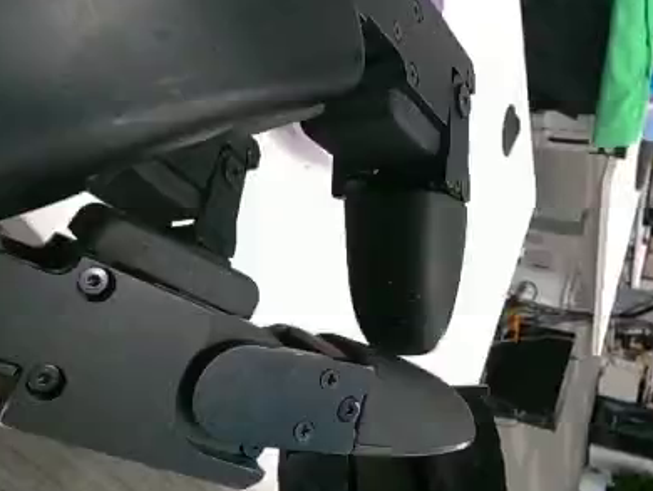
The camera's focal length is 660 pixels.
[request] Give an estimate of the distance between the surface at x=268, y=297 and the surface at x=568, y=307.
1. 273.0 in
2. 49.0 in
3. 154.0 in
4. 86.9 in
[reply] 4
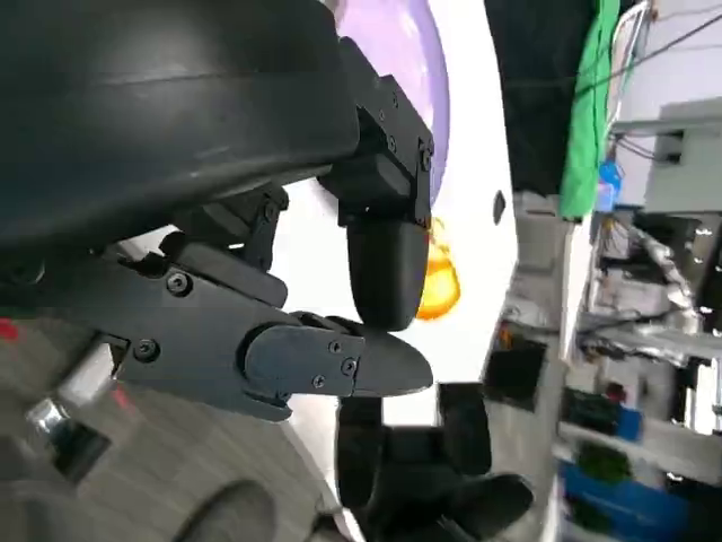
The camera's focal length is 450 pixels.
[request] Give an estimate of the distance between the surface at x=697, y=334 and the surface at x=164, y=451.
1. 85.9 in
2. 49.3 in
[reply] 1
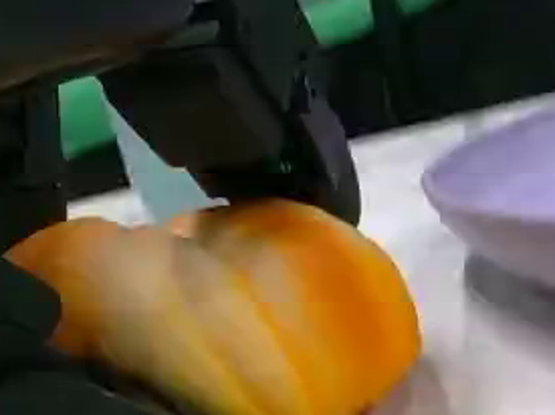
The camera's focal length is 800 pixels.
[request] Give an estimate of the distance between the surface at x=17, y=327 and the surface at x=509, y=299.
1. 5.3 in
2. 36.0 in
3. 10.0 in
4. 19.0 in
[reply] 1
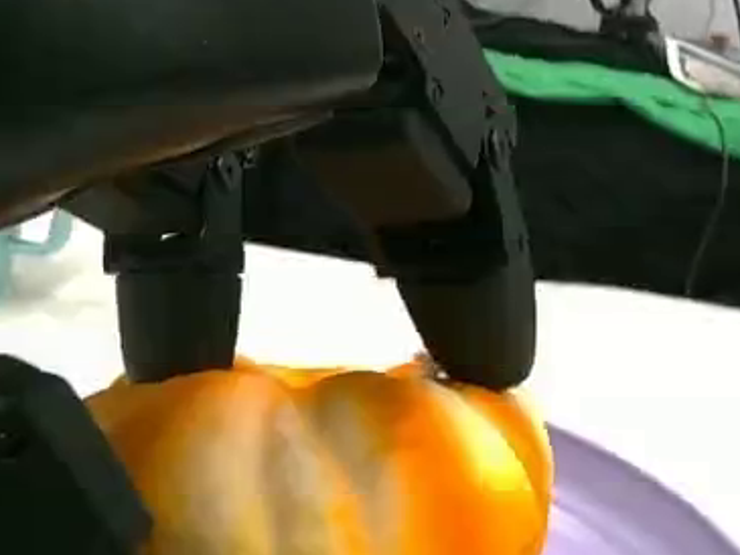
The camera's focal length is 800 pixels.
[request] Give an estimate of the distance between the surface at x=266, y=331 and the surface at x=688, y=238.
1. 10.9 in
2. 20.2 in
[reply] 2
